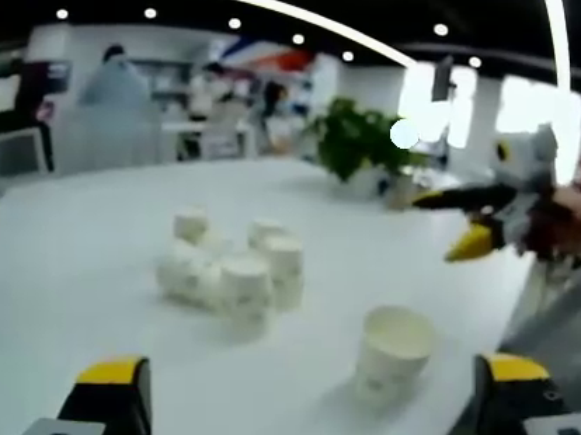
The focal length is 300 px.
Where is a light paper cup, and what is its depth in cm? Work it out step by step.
Position in the image: (281, 249)
Endpoints: (282, 236), (282, 309)
Apparent size = 309 - 236 = 73 px
True size ≈ 9.3 cm
Distance = focal length × true size / apparent size = 300 × 9.3 / 73 = 38.2 cm
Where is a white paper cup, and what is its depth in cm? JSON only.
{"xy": [400, 337], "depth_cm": 23.3}
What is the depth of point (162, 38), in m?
3.758
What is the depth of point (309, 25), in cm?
515.0
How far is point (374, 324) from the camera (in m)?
0.245
